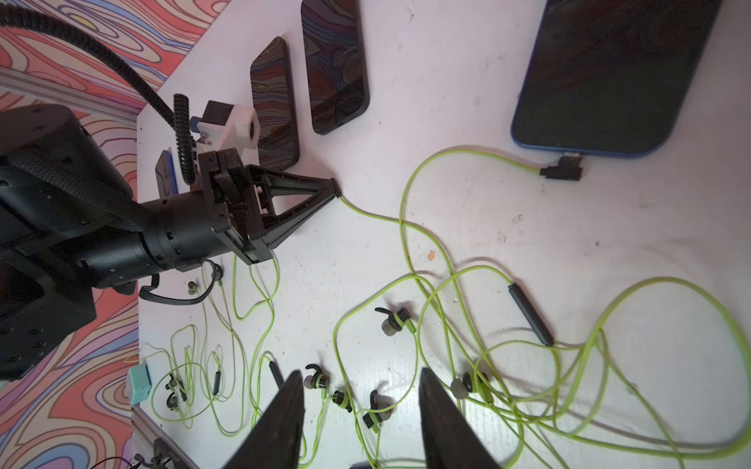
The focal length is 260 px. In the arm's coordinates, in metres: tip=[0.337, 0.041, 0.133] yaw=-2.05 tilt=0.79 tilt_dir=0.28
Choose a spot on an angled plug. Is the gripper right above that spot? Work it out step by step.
Angled plug: at (563, 172)
Where the gripper would land: (364, 384)
Error right in the image ≈ 0.066 m
Error up in the image ≈ 0.090 m
Image right, in the arm's axes = (cos(yaw), sin(yaw)) = (cos(-2.05), sin(-2.05)) = (-0.461, -0.887)
Image up, in the arm's axes = (-sin(yaw), cos(yaw)) = (0.887, -0.461)
Move = error right * image right + error up * image up = 0.066 * (-0.461, -0.887) + 0.090 * (0.887, -0.461) = (0.049, -0.100) m
New position = tip + move = (0.337, 0.041) + (0.049, -0.100) = (0.386, -0.059) m
Distance to move = sqrt(0.049^2 + (-0.100)^2) = 0.111 m
Lined up (within 0.02 m)? 0.111 >= 0.02, so no
